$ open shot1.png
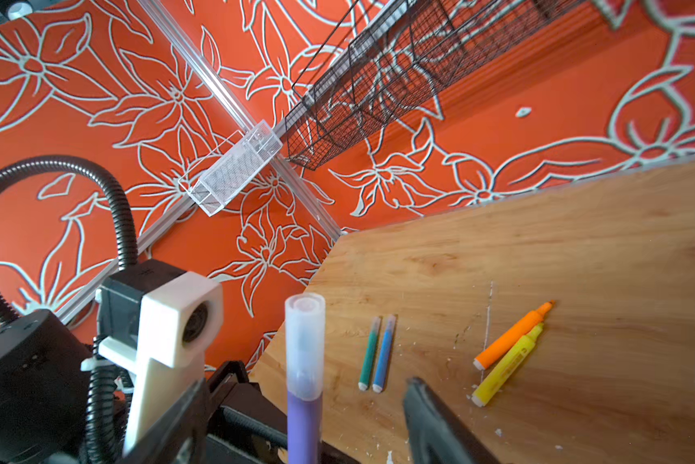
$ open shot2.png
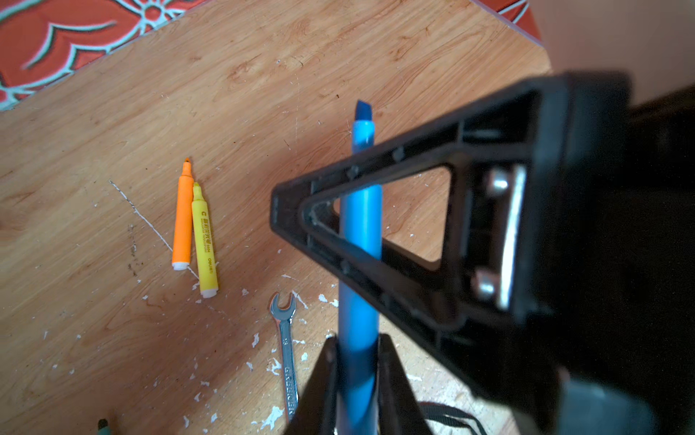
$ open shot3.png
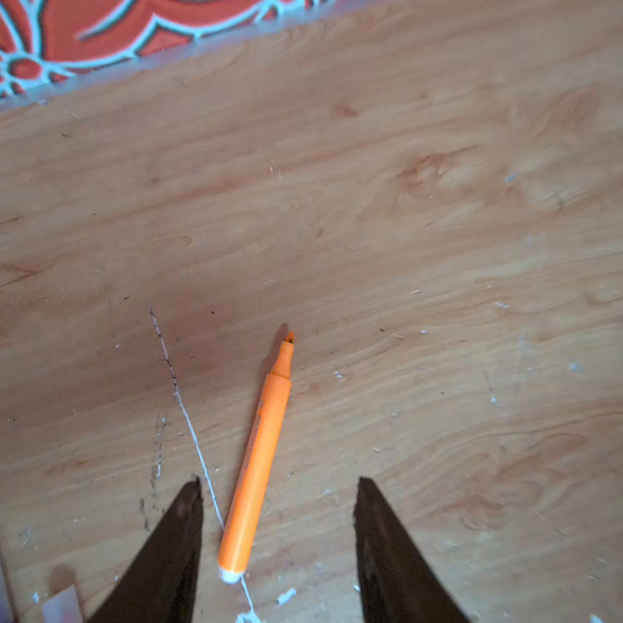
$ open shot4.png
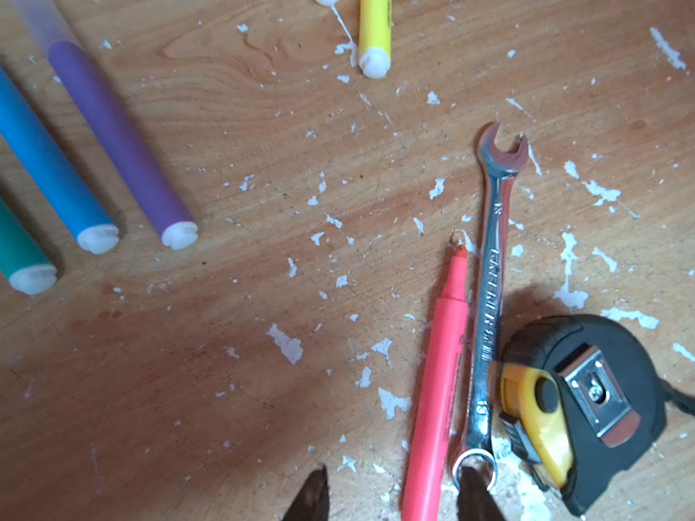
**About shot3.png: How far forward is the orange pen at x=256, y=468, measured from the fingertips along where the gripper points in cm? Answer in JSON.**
{"value_cm": 6.9}

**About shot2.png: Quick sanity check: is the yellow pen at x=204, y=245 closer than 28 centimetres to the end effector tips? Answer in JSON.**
{"value": true}

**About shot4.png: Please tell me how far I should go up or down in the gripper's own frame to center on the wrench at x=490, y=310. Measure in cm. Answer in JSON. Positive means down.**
{"down_cm": -0.3}

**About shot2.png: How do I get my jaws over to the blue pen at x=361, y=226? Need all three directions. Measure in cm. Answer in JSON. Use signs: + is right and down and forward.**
{"right_cm": 0.3, "down_cm": -4.7, "forward_cm": 0.9}

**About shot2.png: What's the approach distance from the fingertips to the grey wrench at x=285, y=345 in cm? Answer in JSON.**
{"value_cm": 9.2}

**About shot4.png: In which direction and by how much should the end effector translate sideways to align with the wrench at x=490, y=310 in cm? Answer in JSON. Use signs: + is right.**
{"right_cm": 5.1}

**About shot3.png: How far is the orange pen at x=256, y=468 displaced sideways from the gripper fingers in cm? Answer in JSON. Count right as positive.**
{"right_cm": -0.6}

